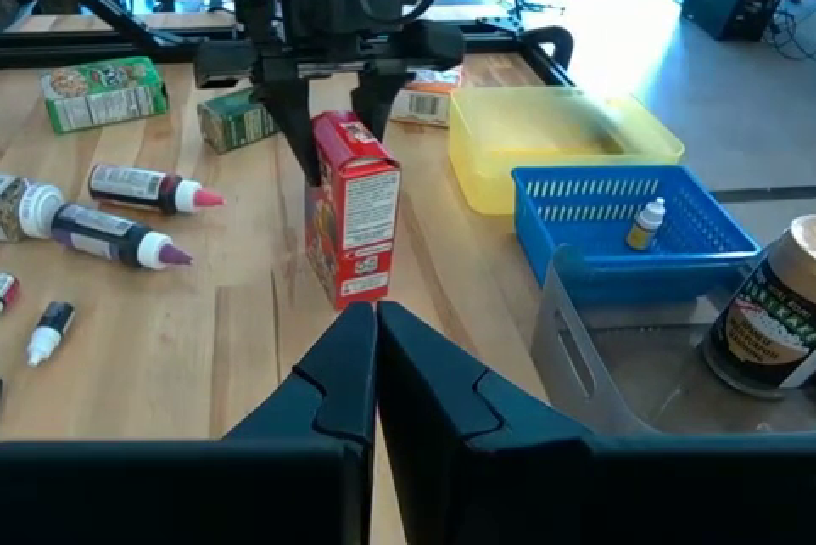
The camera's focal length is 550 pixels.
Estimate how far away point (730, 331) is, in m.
0.352
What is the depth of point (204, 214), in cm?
49.2
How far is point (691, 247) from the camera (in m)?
0.438
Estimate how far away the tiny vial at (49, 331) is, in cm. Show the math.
True size ≈ 4.8 cm
Edges: (30, 366), (66, 302)
Size in pixels = √((66 - 30)² + (366 - 302)²) = 73 px
Distance from the camera = focal length · true size / size in pixels = 550 · 4.8 / 73 = 36.2 cm
